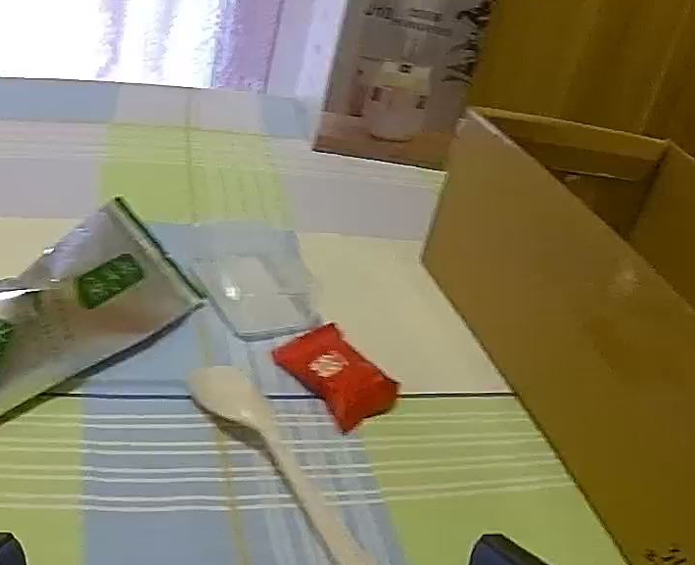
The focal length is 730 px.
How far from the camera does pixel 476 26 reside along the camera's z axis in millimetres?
619

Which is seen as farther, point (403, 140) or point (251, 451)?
point (403, 140)

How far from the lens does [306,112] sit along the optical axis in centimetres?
68.8

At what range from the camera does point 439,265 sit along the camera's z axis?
520 mm

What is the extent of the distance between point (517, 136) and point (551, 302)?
0.474ft

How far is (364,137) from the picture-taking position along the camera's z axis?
66.2cm

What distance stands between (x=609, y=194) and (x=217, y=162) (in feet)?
1.052

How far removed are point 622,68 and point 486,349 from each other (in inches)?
22.70

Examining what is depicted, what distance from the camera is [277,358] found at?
1.335 feet

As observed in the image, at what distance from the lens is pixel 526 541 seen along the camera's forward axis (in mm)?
345

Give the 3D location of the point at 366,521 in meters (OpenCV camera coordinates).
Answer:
(0.010, 0.111, 0.331)

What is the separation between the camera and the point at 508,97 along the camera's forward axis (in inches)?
33.40

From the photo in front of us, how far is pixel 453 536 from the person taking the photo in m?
0.337

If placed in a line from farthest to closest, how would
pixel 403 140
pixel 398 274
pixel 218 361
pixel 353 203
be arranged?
pixel 403 140, pixel 353 203, pixel 398 274, pixel 218 361

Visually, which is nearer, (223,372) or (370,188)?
(223,372)

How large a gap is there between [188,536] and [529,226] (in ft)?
0.848

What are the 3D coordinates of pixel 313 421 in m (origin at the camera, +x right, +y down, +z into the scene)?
(-0.017, 0.072, 0.378)

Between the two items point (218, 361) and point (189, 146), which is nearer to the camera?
point (218, 361)

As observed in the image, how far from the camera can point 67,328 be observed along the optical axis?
34.0cm

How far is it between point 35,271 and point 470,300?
0.274 metres

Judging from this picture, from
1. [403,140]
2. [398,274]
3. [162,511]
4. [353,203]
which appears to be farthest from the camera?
[403,140]

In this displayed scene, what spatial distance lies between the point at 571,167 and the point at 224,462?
0.347 metres

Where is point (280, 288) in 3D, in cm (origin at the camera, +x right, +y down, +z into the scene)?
(-4.3, 0.4, 46.8)
